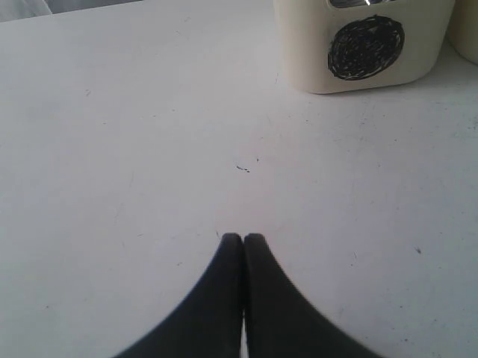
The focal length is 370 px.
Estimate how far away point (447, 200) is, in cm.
26.7
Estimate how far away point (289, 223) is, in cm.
27.2
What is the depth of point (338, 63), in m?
0.340
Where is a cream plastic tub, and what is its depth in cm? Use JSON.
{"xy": [385, 44], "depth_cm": 32.7}
